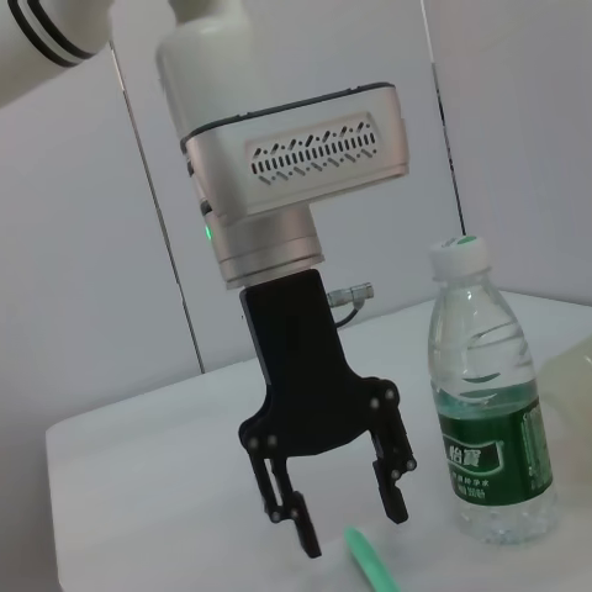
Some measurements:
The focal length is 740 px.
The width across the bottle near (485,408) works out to 5.9 cm.
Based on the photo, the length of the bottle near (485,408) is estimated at 17.7 cm.
